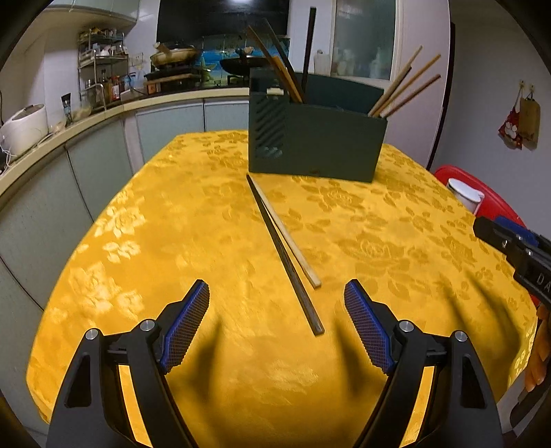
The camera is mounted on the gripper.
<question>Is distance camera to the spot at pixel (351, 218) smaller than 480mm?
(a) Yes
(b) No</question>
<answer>a</answer>
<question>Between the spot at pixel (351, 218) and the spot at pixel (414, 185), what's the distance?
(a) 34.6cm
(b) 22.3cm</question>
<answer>b</answer>
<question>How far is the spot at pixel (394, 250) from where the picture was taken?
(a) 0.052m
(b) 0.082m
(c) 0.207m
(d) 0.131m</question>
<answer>c</answer>
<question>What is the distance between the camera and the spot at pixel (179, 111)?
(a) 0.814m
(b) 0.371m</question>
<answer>a</answer>
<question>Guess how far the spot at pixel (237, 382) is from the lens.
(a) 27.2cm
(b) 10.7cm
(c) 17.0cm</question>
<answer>b</answer>
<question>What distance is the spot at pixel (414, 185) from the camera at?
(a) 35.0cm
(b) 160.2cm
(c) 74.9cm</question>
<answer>a</answer>
